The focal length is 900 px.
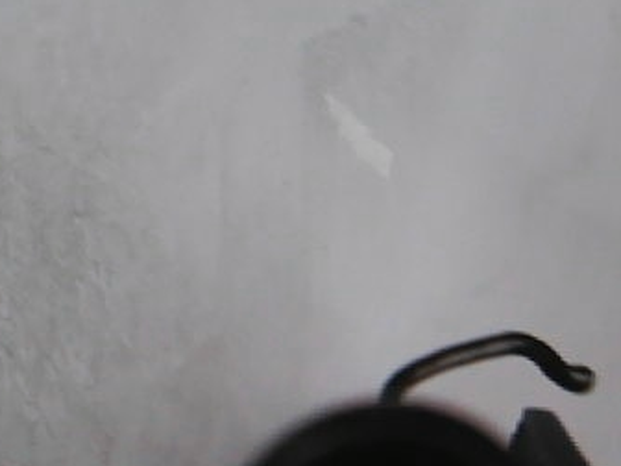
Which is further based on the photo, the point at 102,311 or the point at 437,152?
the point at 102,311

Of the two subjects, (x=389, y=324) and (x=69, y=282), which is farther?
(x=69, y=282)

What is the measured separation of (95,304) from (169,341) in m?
0.022

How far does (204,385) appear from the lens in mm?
191

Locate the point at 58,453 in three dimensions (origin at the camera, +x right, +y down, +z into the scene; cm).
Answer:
(-5.4, 4.8, 20.7)

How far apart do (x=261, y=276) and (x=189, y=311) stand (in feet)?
0.062

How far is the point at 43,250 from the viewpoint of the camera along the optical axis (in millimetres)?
217

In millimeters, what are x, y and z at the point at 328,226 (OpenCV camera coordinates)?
(4, -1, 181)

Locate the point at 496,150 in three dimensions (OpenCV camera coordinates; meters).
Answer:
(0.034, -0.015, 0.166)

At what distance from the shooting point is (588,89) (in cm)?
15.8

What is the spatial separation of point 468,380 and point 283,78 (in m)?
0.074

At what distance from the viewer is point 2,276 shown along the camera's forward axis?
0.223 meters

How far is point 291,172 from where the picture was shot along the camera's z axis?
0.187 meters

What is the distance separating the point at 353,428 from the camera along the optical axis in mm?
108

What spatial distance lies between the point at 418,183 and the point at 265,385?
51mm

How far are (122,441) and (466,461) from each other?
0.403 ft

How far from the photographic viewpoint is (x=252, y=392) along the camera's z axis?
0.606 feet

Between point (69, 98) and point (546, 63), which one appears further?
point (69, 98)

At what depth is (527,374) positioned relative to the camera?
0.157 m

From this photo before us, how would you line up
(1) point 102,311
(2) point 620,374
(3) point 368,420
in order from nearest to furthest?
(3) point 368,420, (2) point 620,374, (1) point 102,311

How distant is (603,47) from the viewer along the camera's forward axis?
0.158 m

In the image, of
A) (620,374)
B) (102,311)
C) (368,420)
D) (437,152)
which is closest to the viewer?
(368,420)

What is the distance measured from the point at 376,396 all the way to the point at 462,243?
0.034 m
